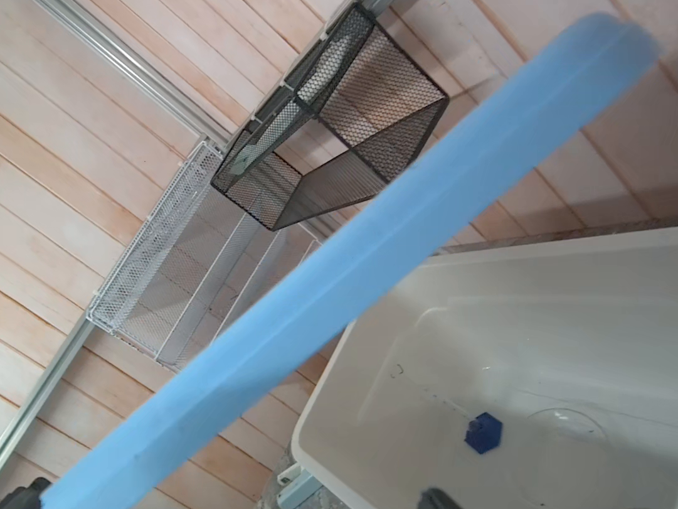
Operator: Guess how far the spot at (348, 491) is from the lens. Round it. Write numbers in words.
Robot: Thirty-six centimetres.
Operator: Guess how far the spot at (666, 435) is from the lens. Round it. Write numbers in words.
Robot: Forty-one centimetres.
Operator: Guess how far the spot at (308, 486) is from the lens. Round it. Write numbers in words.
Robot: Sixty-five centimetres.
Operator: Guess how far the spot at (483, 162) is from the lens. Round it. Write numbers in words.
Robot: Eleven centimetres.
